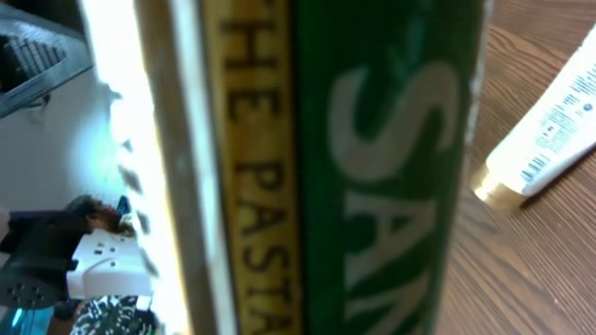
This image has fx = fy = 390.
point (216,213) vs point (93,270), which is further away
point (93,270)
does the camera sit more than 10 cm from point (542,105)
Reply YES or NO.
YES
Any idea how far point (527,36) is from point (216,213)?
Approximately 45.3 cm.
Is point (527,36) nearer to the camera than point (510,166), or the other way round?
Going with point (510,166).
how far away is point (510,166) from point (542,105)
Just about 5.4 cm.
